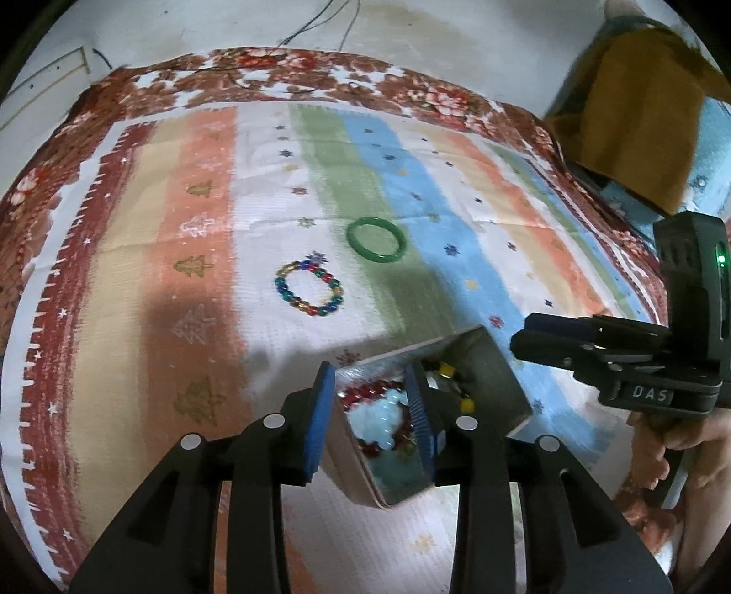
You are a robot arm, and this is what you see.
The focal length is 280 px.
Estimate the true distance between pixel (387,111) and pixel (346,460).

0.793 m

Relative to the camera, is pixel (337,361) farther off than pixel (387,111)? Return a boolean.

false

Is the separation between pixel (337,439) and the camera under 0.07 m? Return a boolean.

false

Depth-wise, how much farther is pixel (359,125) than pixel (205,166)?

0.202 m

